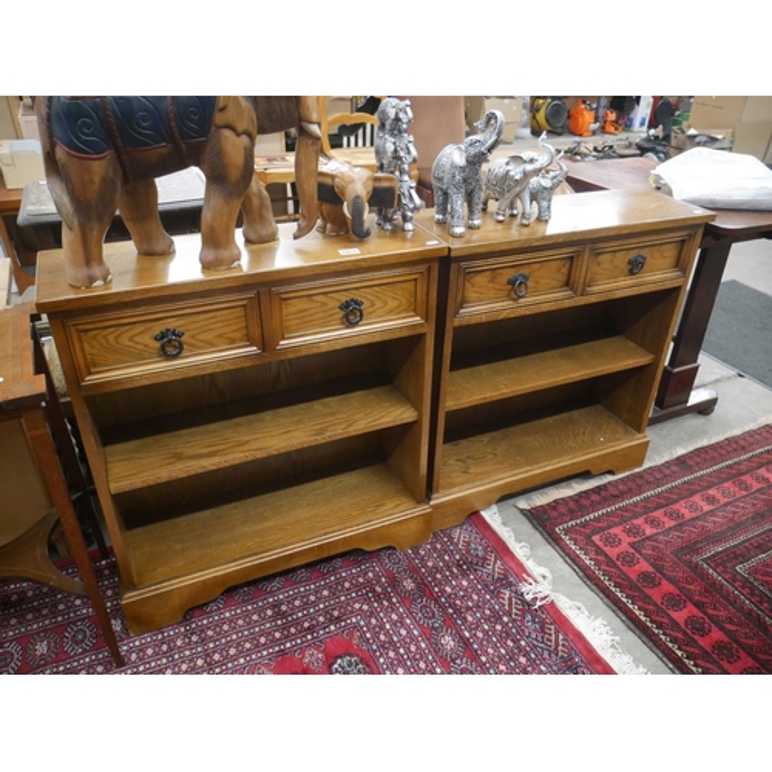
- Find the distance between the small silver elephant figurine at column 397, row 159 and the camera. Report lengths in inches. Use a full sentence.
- Looking through the camera, the small silver elephant figurine at column 397, row 159 is about 87.8 in away.
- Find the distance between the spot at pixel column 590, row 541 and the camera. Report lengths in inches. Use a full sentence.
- Looking through the camera, the spot at pixel column 590, row 541 is about 105.3 in away.
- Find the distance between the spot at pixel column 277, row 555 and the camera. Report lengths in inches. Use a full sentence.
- Looking through the camera, the spot at pixel column 277, row 555 is about 96.5 in away.
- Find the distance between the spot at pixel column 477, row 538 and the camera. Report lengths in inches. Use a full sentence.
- Looking through the camera, the spot at pixel column 477, row 538 is about 105.4 in away.
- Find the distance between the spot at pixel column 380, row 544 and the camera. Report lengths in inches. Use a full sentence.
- Looking through the camera, the spot at pixel column 380, row 544 is about 101.6 in away.
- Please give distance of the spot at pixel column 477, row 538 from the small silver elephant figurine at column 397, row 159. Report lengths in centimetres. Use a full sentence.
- Measured point to point, the spot at pixel column 477, row 538 and the small silver elephant figurine at column 397, row 159 are 109.1 cm apart.
